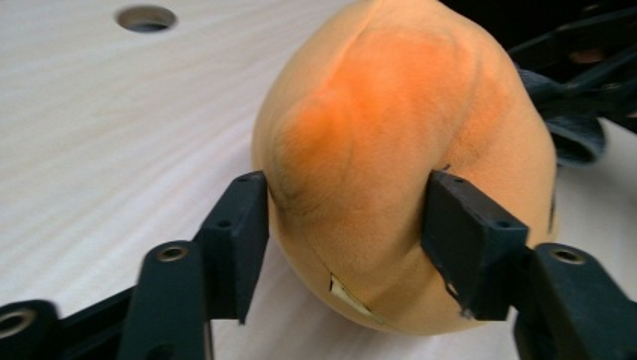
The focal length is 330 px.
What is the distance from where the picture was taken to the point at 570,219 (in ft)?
0.779

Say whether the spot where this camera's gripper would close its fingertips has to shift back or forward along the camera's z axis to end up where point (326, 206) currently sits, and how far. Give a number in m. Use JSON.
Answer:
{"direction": "back", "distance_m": 0.019}

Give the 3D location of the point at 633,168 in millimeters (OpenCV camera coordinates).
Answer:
(285, -10, 293)

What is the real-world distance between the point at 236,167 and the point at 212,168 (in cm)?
1.5

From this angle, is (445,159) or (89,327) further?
(445,159)

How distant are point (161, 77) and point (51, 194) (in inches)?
4.50

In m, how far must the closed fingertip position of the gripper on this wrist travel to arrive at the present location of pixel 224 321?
0.092

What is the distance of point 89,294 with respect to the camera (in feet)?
0.480

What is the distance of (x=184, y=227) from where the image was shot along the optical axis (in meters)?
0.175

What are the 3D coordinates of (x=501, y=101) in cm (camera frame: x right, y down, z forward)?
(6.5, -2.8, 11.6)

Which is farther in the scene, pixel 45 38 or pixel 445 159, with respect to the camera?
pixel 45 38

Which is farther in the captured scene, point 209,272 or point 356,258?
point 356,258

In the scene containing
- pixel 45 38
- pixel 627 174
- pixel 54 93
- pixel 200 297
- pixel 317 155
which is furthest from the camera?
pixel 627 174

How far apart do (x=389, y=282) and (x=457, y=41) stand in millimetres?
74

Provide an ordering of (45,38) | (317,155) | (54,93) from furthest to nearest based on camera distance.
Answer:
(45,38) → (54,93) → (317,155)

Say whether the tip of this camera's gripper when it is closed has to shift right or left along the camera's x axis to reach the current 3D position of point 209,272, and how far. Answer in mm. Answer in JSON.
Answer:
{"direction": "left", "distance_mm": 35}

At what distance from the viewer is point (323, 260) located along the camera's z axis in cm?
9.7

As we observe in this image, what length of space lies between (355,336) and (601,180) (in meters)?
0.261

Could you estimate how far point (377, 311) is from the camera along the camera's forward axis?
10.9cm

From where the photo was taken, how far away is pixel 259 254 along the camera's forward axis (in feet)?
0.294

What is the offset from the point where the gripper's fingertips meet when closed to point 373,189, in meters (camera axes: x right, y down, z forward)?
(0.005, 0.001, -0.020)

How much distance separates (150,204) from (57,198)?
0.151ft

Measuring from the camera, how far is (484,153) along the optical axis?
0.328ft

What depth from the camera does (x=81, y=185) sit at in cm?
17.8

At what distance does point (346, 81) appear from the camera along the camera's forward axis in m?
0.089

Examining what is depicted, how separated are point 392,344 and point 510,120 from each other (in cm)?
11.8

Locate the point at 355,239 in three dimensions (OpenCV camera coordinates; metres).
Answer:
(0.011, 0.017, 0.095)
